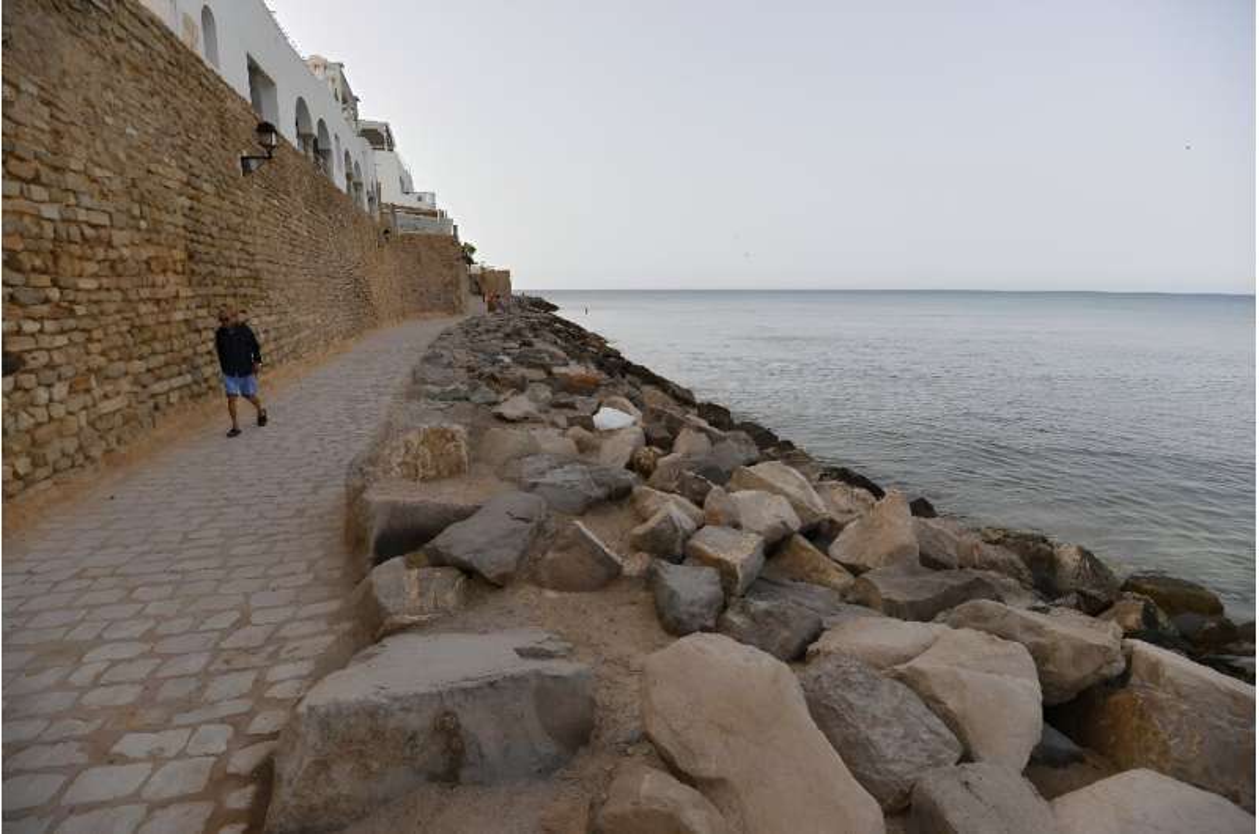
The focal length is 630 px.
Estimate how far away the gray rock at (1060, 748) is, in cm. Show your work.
Opposite edges: (1039, 741), (1084, 760)
Real size ≈ 17.6 cm
Size in the image = sqrt((1084 - 1039)^2 + (760 - 741)^2) = 49 px
Distance = focal length * real size / size in the image = 630 * 17.6 / 49 = 226.3 cm
